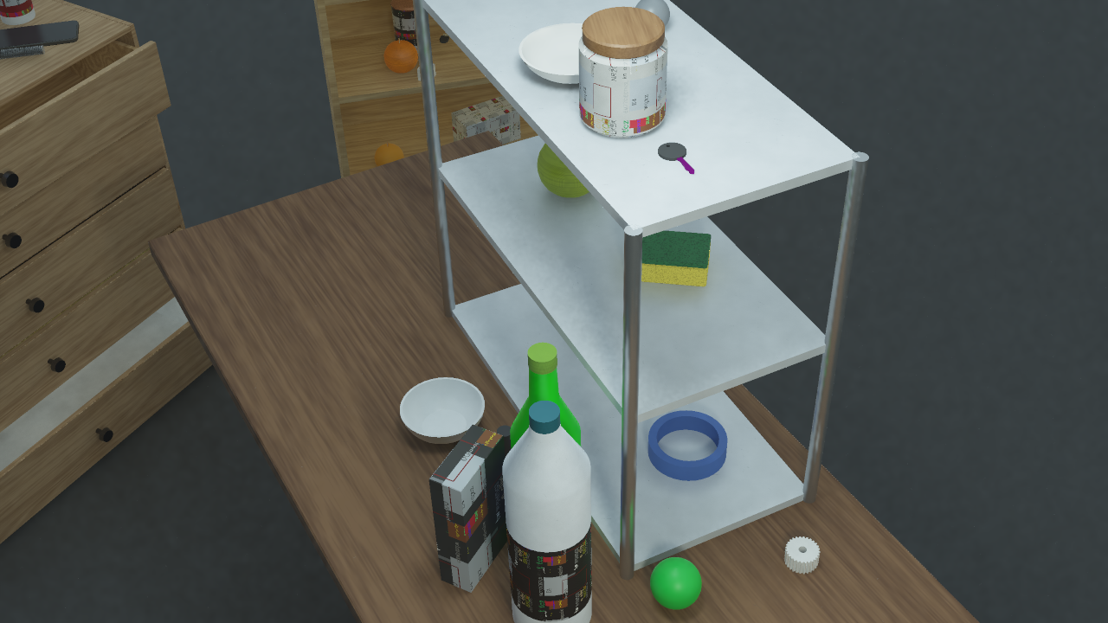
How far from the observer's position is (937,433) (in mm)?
2552

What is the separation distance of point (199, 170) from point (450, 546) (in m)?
2.073

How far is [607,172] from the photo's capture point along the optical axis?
126.8 centimetres

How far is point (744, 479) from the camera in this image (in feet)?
5.262

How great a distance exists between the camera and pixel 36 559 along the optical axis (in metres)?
2.367

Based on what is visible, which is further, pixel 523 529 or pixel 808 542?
pixel 808 542

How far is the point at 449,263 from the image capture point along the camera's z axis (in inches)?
71.06

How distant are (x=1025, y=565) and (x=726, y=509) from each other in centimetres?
98.0

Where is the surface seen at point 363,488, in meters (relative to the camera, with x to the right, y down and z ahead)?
(-0.232, 0.215, 1.623)

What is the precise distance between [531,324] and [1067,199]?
1801 millimetres

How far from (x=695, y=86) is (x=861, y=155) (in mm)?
200

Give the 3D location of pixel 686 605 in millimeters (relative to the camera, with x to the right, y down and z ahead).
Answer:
(144, 320, 1451)

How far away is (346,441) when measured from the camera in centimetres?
168.4

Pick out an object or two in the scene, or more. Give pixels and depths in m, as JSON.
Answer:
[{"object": "bowl", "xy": [441, 409], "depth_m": 1.718}, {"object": "box", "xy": [469, 507], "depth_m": 1.423}]

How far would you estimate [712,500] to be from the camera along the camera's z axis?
5.184 ft

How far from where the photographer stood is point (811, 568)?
1505mm

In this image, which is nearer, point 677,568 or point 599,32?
point 599,32

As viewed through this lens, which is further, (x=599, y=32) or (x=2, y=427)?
(x=2, y=427)
